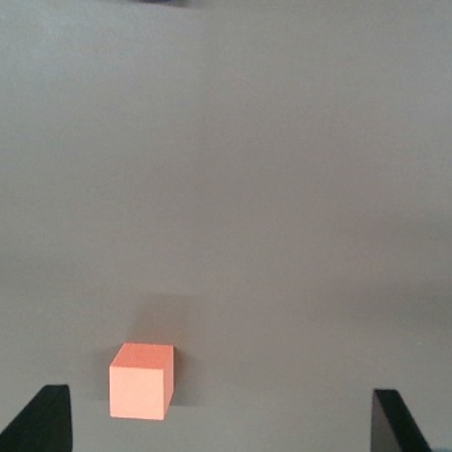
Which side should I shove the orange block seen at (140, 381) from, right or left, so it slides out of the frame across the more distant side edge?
Left.

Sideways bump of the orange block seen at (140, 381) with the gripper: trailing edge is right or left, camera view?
Right.

